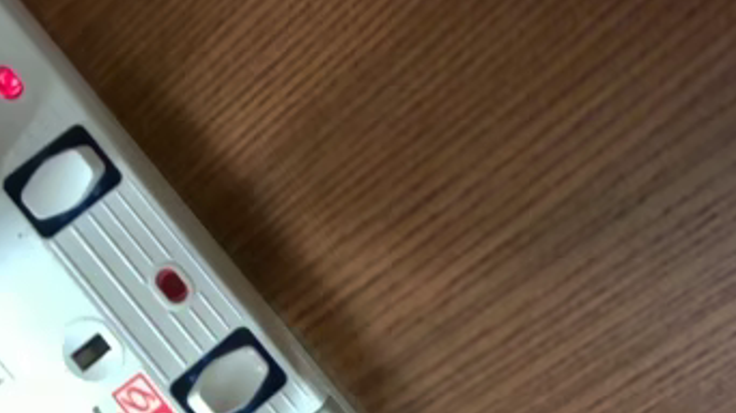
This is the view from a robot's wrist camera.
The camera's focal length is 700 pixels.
Question: Distance of pixel (54, 115) from the lens? (in millimetres) Just the number.
Answer: 136

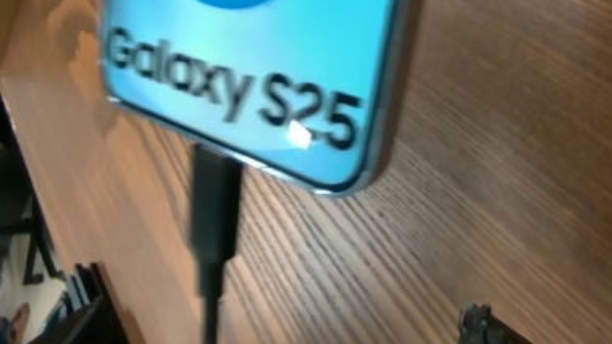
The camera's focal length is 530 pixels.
Question: Distance of pixel (346, 222) from the lens? (in millimetres) Just the number.
Answer: 261

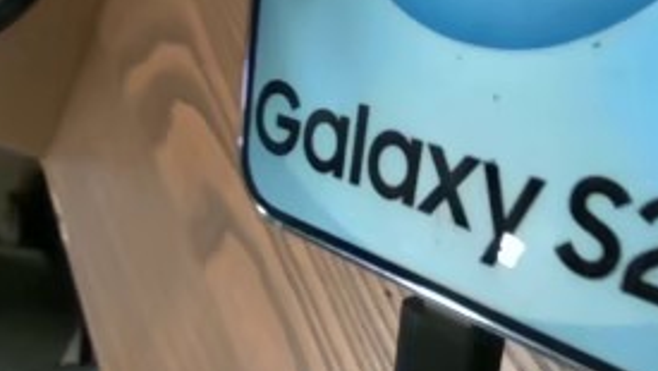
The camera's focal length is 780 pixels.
Question: Distance of pixel (580, 53) from the lens? (in millimetres) Just the number.
Answer: 63

